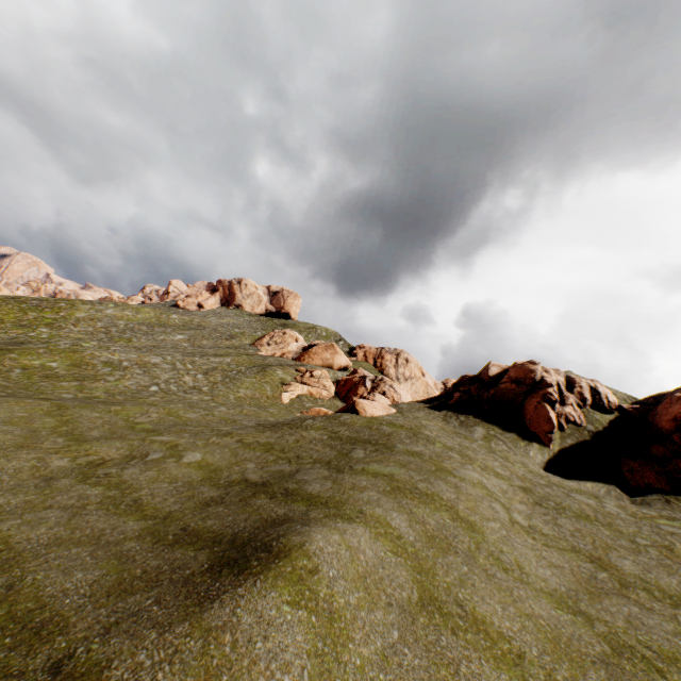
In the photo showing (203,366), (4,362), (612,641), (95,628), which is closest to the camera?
(95,628)

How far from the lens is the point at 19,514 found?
9.45 m

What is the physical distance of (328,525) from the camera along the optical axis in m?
8.36

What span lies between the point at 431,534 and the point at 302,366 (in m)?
43.1

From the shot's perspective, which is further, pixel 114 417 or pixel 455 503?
pixel 114 417

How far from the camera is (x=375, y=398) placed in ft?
95.5

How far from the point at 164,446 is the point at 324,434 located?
7.77m

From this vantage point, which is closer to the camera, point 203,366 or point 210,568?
point 210,568

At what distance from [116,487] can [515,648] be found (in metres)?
12.1

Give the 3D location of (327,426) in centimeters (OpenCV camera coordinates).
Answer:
(-77, 496, 1973)

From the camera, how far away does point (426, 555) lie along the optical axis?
27.7 ft

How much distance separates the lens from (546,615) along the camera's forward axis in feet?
25.4

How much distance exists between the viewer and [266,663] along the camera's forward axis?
191 inches

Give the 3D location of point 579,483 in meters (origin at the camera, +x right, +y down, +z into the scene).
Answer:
(12.60, 7.55, 17.95)

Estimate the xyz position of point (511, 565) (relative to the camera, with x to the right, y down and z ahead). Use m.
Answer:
(4.62, 6.09, 9.22)

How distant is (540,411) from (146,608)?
2254cm

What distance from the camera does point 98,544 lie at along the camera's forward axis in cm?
809

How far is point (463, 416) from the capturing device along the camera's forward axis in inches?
914

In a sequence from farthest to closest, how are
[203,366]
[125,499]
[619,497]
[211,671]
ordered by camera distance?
1. [203,366]
2. [619,497]
3. [125,499]
4. [211,671]

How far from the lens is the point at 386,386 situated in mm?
45312

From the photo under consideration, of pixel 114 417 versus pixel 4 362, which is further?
pixel 4 362

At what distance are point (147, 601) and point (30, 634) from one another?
156 centimetres

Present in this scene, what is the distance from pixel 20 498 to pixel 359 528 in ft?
34.5
